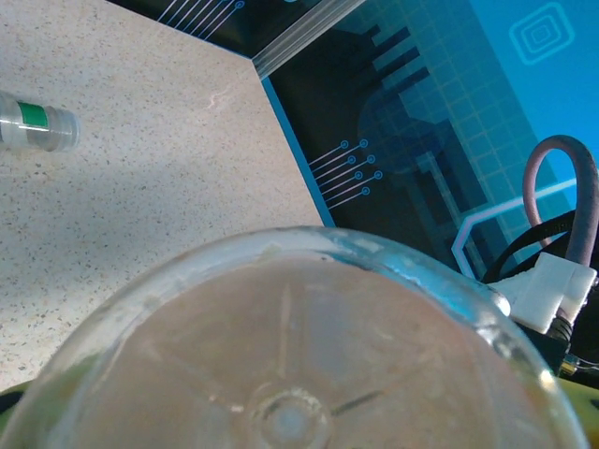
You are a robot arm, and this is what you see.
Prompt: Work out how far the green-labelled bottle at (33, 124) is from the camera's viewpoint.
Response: That's 30.2 centimetres.

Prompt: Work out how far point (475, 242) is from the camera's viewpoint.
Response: That's 68.3 centimetres.

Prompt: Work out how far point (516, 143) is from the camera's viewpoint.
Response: That's 62.8 centimetres.

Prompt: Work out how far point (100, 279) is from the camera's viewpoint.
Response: That's 34.5 centimetres.

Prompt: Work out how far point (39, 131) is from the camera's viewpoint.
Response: That's 30.7 centimetres.

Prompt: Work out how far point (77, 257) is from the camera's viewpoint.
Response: That's 33.5 centimetres.

